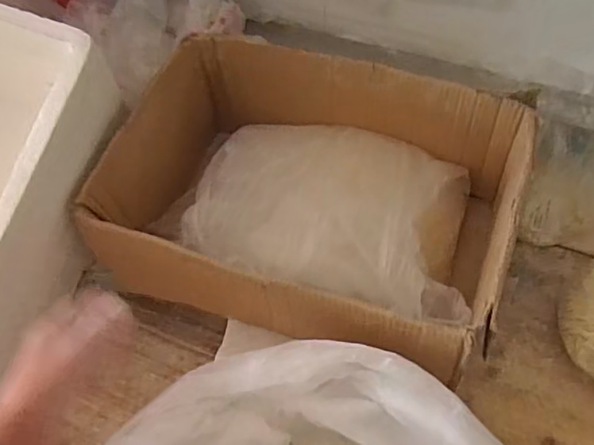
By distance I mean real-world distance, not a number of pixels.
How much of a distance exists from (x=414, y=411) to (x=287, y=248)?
266mm

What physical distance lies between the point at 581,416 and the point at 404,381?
33.0 centimetres

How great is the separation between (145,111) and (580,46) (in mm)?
598

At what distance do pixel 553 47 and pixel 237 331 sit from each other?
0.584 m

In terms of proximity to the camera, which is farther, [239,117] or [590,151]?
[239,117]

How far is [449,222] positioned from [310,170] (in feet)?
0.708

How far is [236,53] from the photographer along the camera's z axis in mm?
841

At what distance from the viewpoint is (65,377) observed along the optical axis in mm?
466

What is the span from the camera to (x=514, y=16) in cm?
77.4

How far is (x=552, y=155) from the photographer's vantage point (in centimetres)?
81.5

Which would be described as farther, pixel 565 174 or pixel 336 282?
pixel 565 174

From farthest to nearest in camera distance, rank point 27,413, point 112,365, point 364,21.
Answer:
point 364,21
point 112,365
point 27,413

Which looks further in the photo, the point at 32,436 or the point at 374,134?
the point at 374,134

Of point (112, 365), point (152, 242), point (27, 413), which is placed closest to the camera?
point (27, 413)

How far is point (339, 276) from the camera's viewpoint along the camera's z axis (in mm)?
718

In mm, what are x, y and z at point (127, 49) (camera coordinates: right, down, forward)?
(-249, -255, 865)

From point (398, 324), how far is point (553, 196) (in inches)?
15.19

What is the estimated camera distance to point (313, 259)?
0.714 metres

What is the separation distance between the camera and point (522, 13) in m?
0.762

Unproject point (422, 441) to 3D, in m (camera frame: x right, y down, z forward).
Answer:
(0.120, 0.208, 0.532)

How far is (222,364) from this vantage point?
559 millimetres

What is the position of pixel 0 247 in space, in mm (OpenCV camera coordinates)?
(-305, 26, 601)

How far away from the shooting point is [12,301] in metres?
0.653
